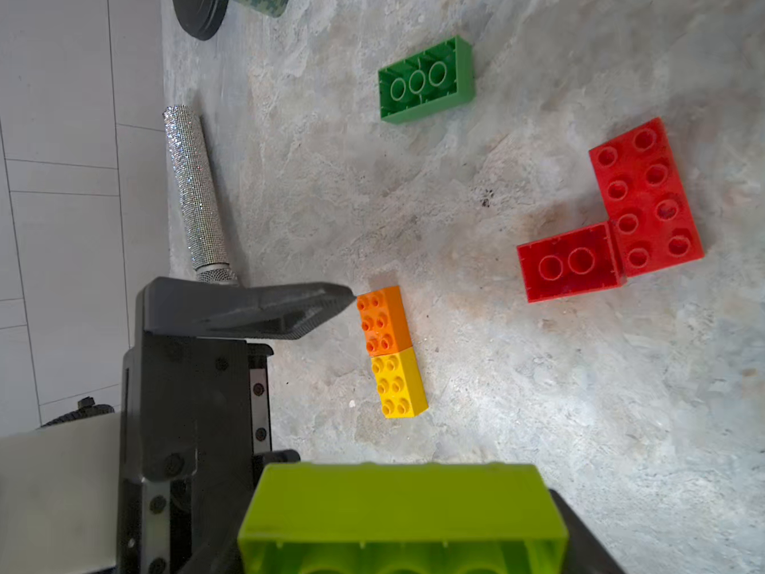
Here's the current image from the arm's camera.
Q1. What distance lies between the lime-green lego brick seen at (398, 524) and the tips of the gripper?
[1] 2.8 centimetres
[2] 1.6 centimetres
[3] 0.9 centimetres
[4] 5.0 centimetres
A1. [1]

